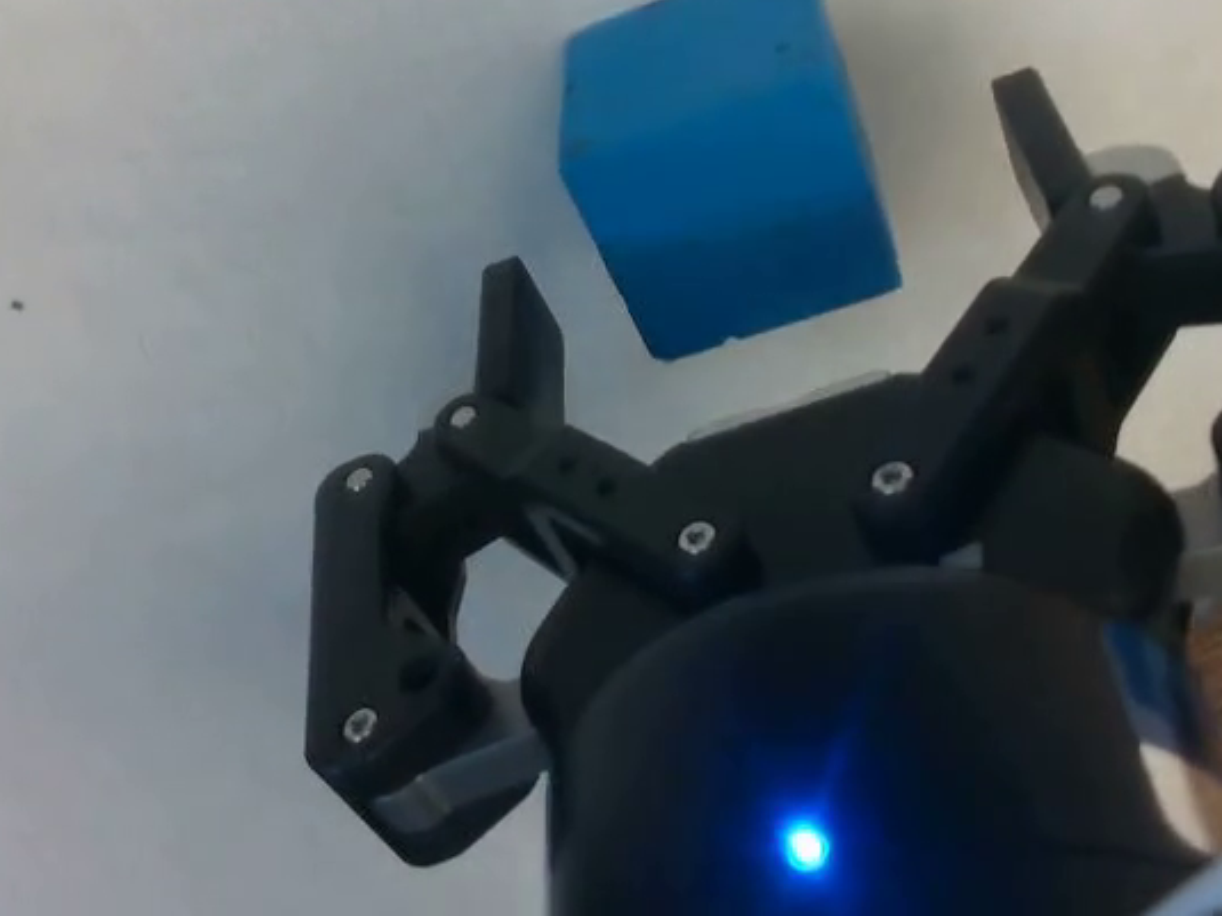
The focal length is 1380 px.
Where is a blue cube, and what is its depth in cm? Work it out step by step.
Location: (716, 161)
Endpoints: (575, 202), (854, 115)
Size in the image = sqrt((854 - 575)**2 + (202 - 115)**2) = 292 px
True size ~ 5.0 cm
Distance = focal length * true size / size in the image = 1380 * 5.0 / 292 = 23.6 cm
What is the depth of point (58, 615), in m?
0.397
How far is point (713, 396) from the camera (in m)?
0.337
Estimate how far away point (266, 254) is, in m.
0.314
